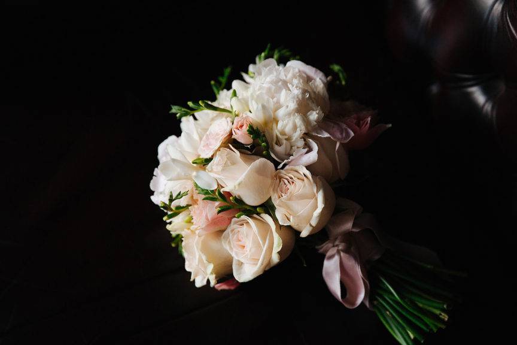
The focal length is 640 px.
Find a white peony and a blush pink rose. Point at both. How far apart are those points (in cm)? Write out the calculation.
White peony: at (283, 103), depth ≈ 59.1 cm
Blush pink rose: at (352, 124), depth ≈ 62.8 cm
Gap across the image ≈ 7.1 cm
Depth gap = 62.8 - 59.1 = 3.7 cm
Total distance = sqrt(gap across the image^2 + depth gap^2) = sqrt(7.1^2 + 3.7^2) = 8.0 cm
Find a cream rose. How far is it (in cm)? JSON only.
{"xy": [257, 245], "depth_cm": 58.6}
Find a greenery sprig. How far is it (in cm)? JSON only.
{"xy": [229, 202], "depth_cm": 59.7}
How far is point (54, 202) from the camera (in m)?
0.823
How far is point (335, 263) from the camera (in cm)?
63.9
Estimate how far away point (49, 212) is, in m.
0.813
